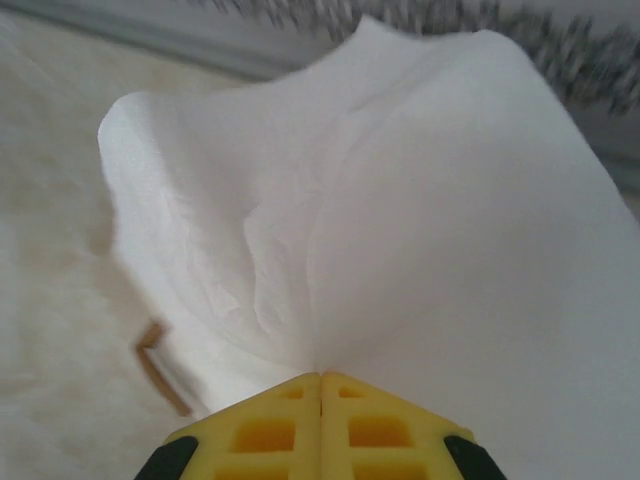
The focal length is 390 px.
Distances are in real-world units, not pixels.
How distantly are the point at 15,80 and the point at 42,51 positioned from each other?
44mm

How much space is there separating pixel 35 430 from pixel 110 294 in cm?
12.6

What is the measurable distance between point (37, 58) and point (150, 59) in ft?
0.449

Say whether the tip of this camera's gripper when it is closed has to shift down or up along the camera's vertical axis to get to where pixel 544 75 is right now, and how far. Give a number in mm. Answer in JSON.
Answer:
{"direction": "up", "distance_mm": 166}

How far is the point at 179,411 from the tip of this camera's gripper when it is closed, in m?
0.220

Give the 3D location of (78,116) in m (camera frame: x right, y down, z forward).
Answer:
(-0.254, -0.134, 0.409)

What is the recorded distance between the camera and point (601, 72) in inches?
11.05

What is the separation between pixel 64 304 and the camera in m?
0.357

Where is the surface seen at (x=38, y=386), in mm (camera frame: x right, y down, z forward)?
(-246, 124, 340)

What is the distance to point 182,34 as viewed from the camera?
42.1 centimetres

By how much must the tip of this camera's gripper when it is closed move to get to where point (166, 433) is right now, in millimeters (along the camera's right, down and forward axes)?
(-126, 119, 225)

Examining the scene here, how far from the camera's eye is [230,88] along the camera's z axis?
1.301 ft

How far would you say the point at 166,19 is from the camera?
0.418 metres

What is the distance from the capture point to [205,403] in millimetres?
279

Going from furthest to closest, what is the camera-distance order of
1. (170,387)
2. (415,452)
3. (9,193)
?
(9,193), (170,387), (415,452)

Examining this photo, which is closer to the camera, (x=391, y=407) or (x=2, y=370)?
(x=391, y=407)

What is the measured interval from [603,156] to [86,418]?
1.645 feet

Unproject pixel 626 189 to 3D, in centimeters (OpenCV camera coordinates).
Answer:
(26.2, -4.7, 33.3)

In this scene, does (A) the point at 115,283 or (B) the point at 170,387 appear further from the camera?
(A) the point at 115,283

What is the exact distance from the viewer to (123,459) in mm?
316

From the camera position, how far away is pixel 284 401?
0.250 ft

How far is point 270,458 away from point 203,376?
9.75 inches

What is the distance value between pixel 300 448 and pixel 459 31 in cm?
32.3

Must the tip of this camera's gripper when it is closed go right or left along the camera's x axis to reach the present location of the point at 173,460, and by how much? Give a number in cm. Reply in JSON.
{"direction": "left", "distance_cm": 2.2}

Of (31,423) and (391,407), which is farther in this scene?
(31,423)

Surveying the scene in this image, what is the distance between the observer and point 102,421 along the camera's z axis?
1.069 ft

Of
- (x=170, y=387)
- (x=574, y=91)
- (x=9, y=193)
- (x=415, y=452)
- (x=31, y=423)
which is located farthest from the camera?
(x=9, y=193)
